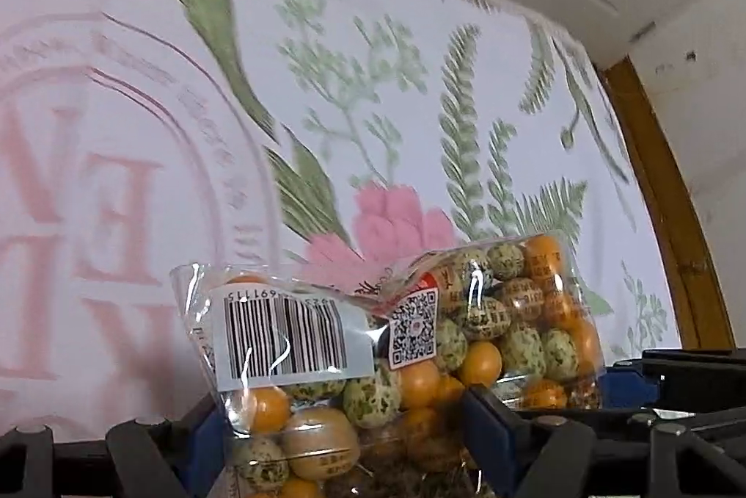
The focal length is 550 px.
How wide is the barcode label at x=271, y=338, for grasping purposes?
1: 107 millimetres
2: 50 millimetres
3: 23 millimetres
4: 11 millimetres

3

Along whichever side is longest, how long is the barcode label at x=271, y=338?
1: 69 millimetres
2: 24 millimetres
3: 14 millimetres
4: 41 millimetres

4

